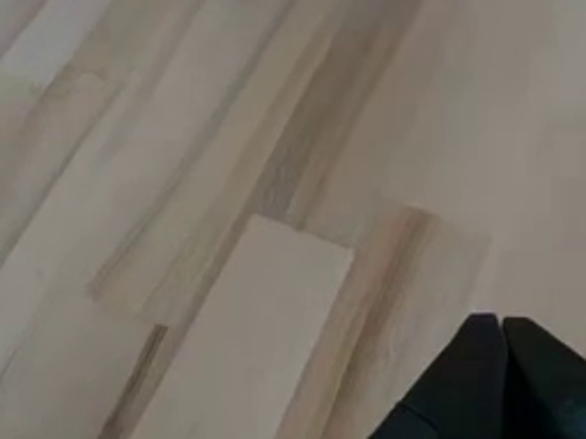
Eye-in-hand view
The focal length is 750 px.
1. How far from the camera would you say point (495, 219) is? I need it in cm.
Looks like 28.2 cm.
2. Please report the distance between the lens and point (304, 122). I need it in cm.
30.5 cm from the camera.
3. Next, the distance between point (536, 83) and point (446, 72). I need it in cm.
They're about 3.9 cm apart.
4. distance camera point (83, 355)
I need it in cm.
It's about 27.2 cm away.
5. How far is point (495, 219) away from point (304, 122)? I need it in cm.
roughly 8.6 cm
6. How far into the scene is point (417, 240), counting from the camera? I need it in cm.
28.0 cm.
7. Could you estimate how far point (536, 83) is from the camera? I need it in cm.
30.5 cm from the camera.
